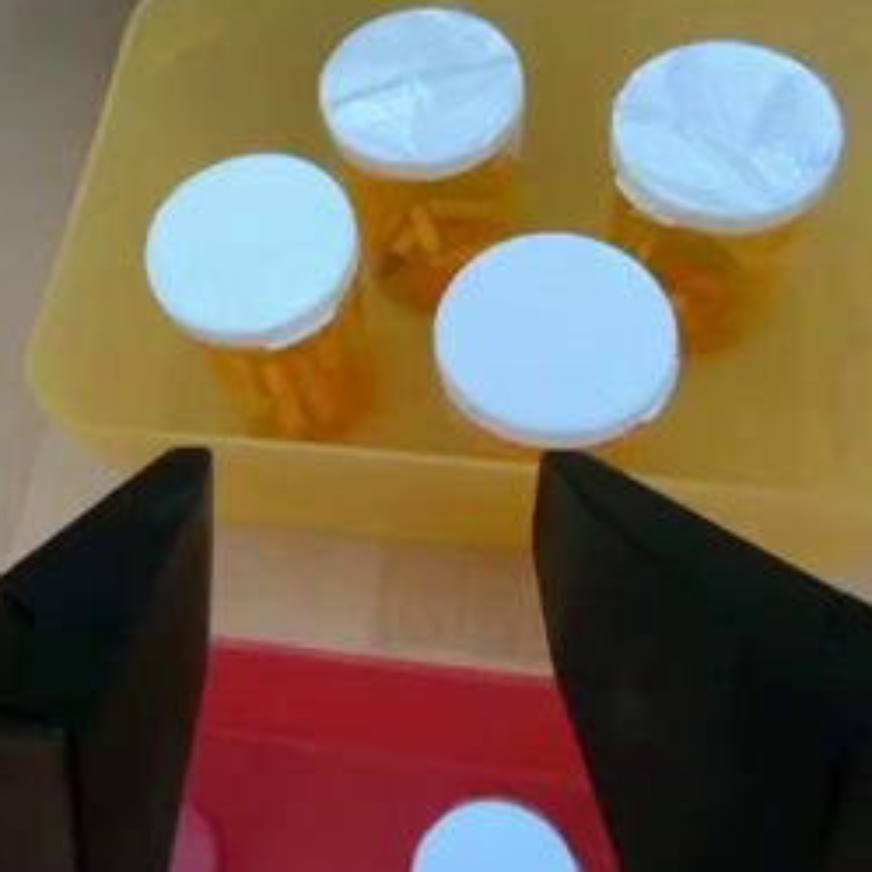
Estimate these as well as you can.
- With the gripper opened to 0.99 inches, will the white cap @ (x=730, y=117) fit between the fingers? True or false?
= false
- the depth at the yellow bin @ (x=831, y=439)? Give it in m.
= 0.266
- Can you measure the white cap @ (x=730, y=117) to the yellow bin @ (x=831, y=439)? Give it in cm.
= 8.5
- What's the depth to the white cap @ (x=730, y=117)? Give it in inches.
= 9.2
